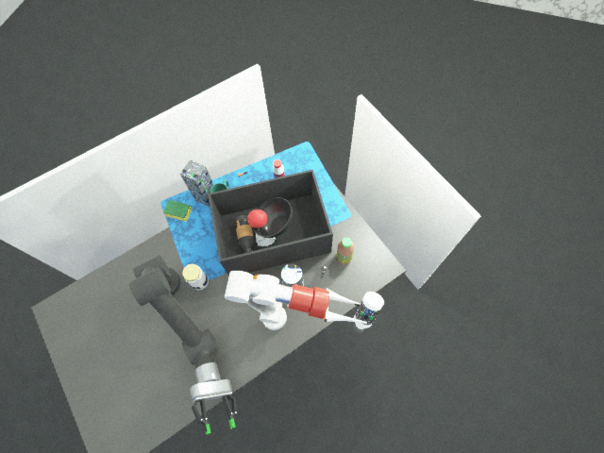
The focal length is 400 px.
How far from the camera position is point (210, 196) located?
4.601 ft

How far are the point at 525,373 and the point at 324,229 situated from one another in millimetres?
1373

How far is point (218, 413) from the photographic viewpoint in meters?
1.979

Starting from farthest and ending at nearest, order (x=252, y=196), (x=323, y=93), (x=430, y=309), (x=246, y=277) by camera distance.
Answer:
(x=323, y=93)
(x=430, y=309)
(x=252, y=196)
(x=246, y=277)

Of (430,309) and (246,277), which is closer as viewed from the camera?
(246,277)

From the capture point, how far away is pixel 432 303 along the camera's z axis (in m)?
2.168

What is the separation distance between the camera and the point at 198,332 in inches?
50.19

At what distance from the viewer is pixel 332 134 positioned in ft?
8.707

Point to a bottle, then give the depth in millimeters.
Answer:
(344, 251), 1353 millimeters

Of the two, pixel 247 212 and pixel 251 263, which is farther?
pixel 247 212

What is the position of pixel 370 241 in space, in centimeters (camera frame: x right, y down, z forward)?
(25.4, 5.4, 149.1)

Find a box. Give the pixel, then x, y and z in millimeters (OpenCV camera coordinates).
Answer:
(197,181), at (-365, -157, 1406)

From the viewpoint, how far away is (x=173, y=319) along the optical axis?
4.007ft

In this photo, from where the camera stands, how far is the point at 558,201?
2393mm

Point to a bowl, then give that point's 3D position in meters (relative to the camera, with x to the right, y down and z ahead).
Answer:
(275,217), at (-0.098, -0.033, 1.462)

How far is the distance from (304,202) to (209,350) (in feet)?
2.110

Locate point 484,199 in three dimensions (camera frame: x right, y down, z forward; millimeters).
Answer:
(1099, -162, 2416)

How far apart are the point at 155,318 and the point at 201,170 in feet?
1.777

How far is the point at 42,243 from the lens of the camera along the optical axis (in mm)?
1694

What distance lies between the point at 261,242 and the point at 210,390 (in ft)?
1.754

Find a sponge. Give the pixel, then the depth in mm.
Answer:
(177, 210), 1531 mm
